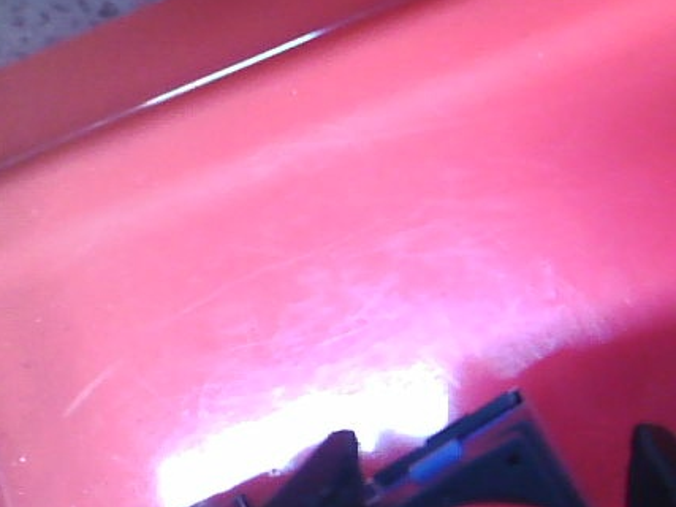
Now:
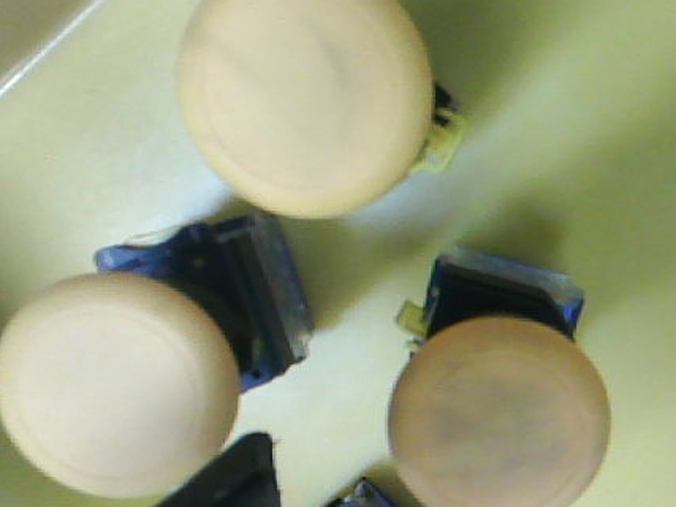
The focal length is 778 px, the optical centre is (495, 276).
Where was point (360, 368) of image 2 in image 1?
out of view
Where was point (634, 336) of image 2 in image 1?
out of view
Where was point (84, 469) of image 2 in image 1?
out of view
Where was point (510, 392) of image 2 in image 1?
out of view
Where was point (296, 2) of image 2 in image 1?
out of view
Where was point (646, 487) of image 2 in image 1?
out of view
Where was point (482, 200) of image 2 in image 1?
out of view
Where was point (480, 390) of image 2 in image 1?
out of view
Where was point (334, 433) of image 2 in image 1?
out of view
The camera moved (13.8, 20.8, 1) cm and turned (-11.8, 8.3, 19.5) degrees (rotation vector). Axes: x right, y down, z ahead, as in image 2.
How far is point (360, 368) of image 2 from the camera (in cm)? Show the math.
Same point in image 1: out of view, so can't triangulate
Depth: about 20.7 cm
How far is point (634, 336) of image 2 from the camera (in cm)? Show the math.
Same point in image 1: out of view, so can't triangulate
Depth: about 20.8 cm
